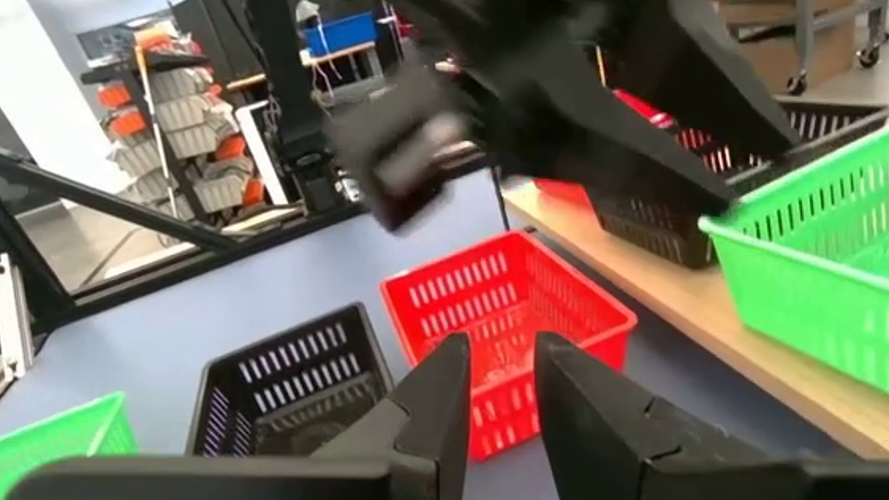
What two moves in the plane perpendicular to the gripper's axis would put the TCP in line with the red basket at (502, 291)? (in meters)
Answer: In the gripper frame, pointing the fingers straight at the red basket at (502, 291) calls for a shift of 0.027 meters to the right and 0.096 meters down.
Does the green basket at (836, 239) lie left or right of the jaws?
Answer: Pretty sure it's right.
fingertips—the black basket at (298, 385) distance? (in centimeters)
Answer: It measures 26.8 centimeters.
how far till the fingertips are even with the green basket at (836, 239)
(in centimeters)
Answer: Looks like 14.0 centimeters.
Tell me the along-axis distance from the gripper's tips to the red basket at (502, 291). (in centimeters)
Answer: Around 25.0 centimeters forward.
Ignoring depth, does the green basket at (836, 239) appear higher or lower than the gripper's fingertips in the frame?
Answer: In the frame, the green basket at (836, 239) appears higher than the gripper's fingertips.
